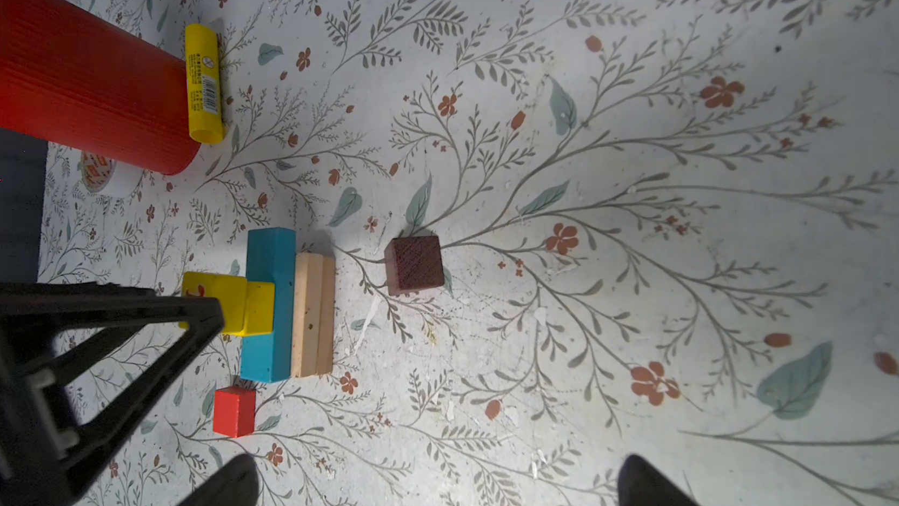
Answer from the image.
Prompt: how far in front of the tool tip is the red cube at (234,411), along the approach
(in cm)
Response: 14.1 cm

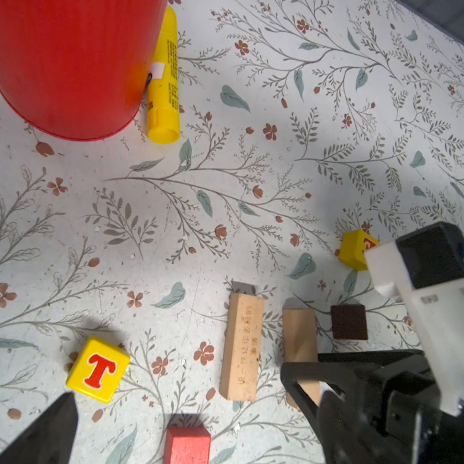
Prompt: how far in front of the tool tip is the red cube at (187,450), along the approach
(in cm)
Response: 5.3 cm

